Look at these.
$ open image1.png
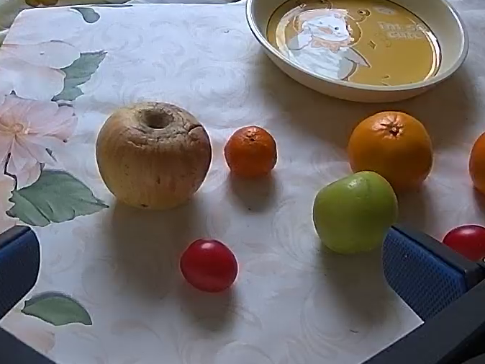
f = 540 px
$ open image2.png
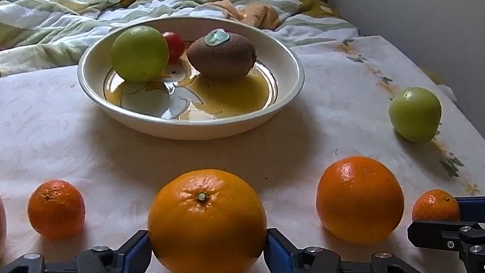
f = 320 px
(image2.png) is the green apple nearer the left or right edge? Right.
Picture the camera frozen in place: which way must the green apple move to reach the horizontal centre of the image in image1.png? Left.
